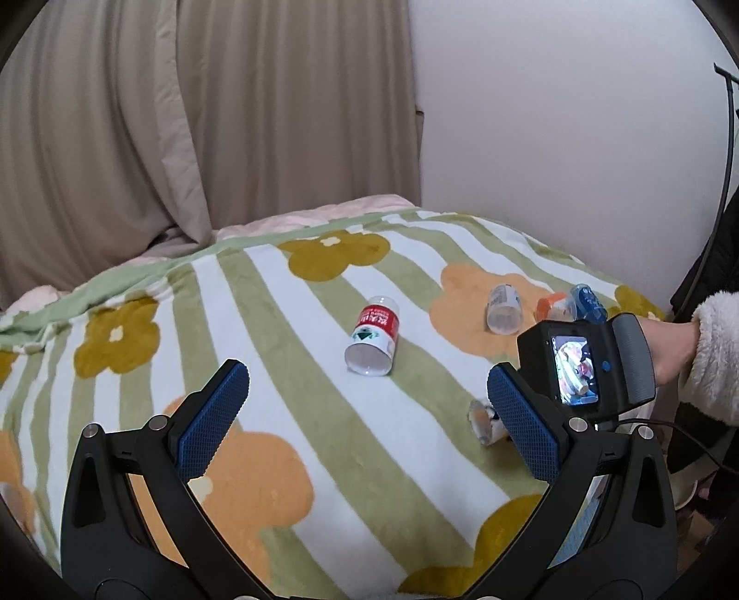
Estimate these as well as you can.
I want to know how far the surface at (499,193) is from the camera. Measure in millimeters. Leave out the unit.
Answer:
829
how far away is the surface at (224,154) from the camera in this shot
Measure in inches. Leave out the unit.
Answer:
30.2
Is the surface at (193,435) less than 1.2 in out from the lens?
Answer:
no
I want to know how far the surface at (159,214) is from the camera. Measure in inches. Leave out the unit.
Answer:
25.8
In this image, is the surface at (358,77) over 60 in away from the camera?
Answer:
no
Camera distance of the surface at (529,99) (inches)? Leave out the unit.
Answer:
23.5
